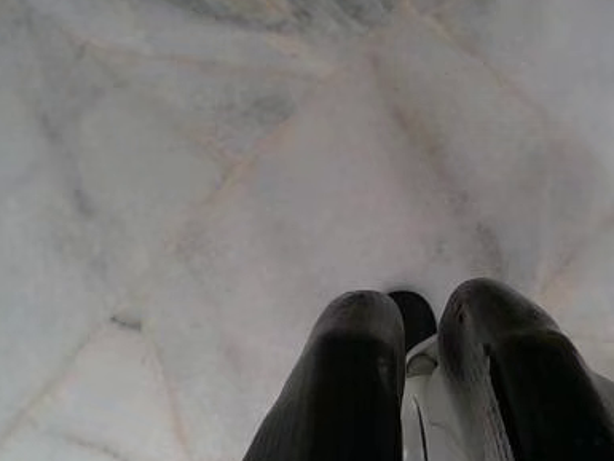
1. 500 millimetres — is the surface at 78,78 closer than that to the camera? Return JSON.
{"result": false}
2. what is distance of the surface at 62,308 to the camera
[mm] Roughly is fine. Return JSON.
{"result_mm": 683}
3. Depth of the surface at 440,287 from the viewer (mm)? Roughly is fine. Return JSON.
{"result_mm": 646}
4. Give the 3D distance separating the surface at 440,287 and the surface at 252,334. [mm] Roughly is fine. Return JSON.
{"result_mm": 196}
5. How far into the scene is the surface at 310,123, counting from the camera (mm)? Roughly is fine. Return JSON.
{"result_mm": 679}
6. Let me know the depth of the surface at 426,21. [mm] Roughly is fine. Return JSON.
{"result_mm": 678}
